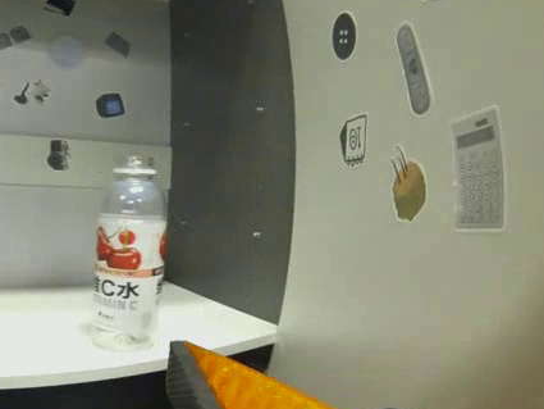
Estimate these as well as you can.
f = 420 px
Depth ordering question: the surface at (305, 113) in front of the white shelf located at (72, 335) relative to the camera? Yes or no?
No
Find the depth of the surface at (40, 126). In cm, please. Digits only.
50.7
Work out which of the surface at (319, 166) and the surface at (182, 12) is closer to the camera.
surface at (319, 166)
